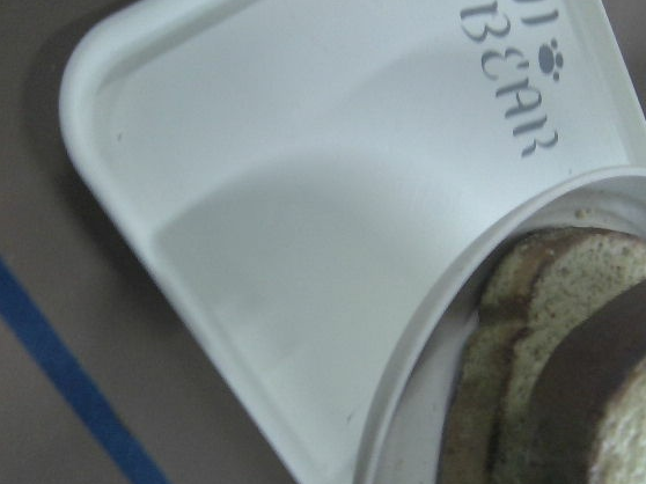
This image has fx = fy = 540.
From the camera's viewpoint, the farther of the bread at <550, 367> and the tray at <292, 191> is the tray.
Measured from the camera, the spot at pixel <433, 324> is 15 cm away.
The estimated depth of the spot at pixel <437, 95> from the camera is 25 cm.
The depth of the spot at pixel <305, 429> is 21 cm.
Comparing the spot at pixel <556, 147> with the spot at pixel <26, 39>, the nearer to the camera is the spot at pixel <26, 39>.
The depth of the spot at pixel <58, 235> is 17 cm.
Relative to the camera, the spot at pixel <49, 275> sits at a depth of 17 cm.
